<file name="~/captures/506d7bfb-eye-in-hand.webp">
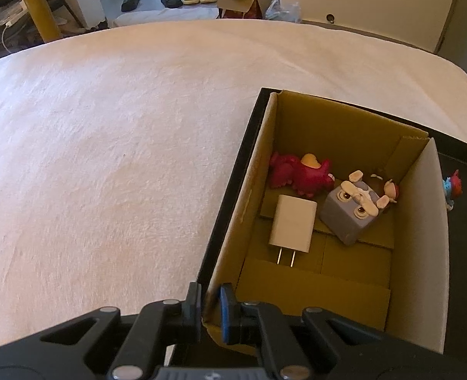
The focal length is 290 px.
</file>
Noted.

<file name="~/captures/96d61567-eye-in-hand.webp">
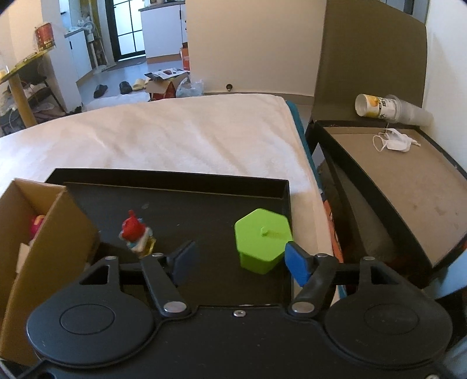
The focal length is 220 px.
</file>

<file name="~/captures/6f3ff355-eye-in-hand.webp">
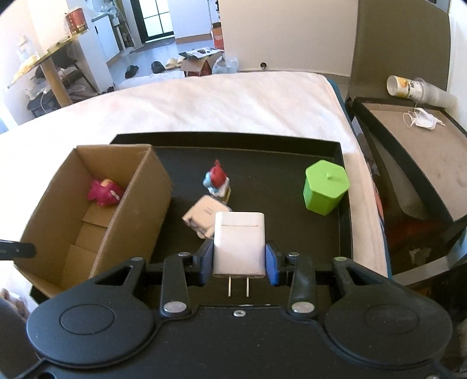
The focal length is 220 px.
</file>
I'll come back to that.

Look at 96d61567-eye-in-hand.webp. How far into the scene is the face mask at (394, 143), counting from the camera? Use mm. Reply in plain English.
About 391 mm from the camera.
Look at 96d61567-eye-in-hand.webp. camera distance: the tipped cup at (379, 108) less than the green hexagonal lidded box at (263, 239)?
no
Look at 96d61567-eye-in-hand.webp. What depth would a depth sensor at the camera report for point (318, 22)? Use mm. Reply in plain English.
Close to 943 mm.
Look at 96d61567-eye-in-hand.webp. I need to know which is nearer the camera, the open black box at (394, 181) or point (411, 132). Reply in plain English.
the open black box at (394, 181)
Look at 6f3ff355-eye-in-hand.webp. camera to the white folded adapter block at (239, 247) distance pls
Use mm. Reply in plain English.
Estimated at 124 mm.
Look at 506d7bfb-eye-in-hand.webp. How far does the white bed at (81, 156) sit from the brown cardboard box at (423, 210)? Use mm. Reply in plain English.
Just about 372 mm.
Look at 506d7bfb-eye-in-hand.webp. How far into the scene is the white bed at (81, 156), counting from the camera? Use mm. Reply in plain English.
324 mm.
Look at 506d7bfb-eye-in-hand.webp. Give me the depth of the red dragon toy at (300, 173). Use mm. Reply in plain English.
That's 254 mm.
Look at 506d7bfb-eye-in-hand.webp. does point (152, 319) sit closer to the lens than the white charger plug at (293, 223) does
yes
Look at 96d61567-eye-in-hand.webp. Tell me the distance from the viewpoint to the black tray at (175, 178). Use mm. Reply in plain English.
Its depth is about 271 mm.
